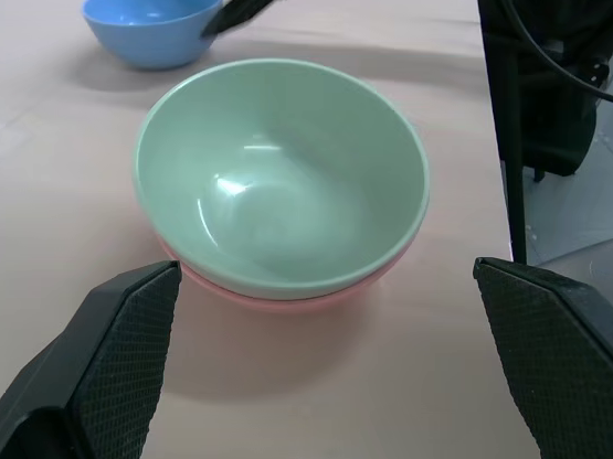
### Let me know the depth of the spot at (241,235).
249 mm

### Determine whether the spot at (308,121) is positioned farther from the camera than the spot at (251,383).
yes

### From where this photo was taken, how far away is the pink bowl located at (288,305)?
192 mm

### Which of the spot at (98,455) and the spot at (179,108) is at the front, depth-wise?
the spot at (98,455)

### What's the depth to the spot at (24,307)?
226 mm

### Distance between the pink bowl located at (288,305) and the spot at (308,121) please
122 mm

